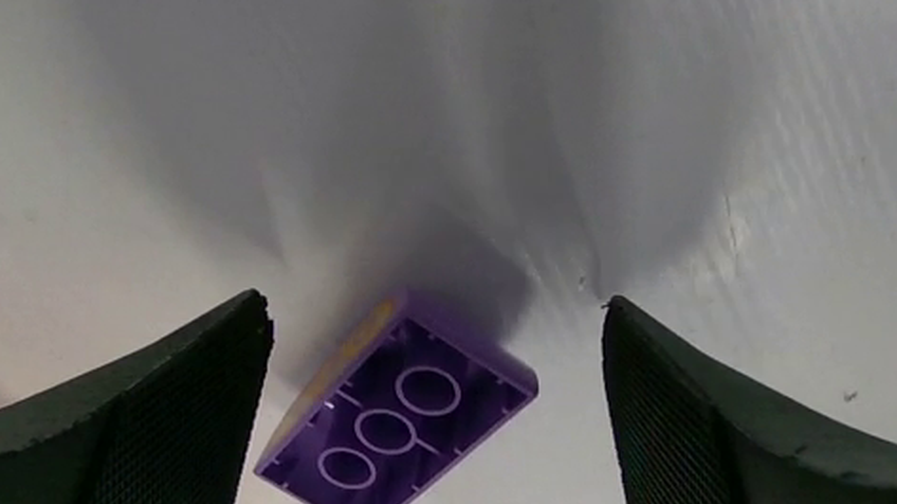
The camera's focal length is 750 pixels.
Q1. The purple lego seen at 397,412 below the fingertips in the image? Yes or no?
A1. Yes.

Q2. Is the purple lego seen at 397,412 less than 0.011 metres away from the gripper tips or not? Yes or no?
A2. No.

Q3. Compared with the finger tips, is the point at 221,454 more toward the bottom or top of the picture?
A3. Bottom.

